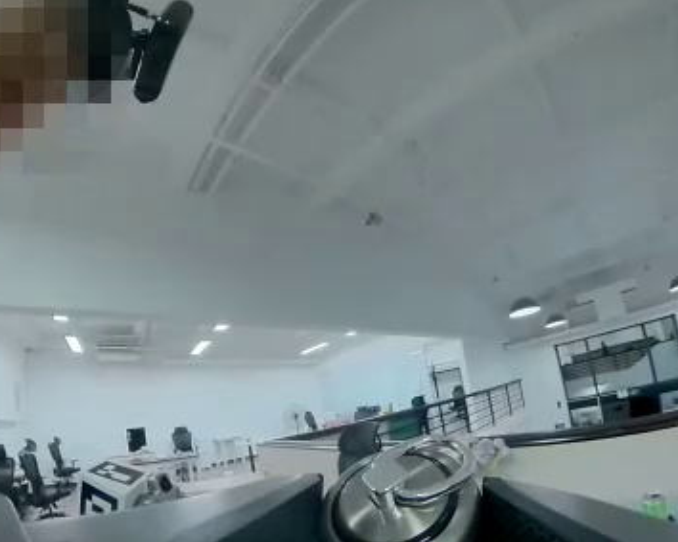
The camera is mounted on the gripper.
- Please compare point 640,420 and point 638,232 and say which is nearer to the camera.
= point 640,420
- How far away does the steel lid seen at 403,535 sit from the point where this was shot, in metres?
= 0.07
- Using depth, how far is point 638,232 from the steel lid seen at 403,535, in metres?
= 6.54
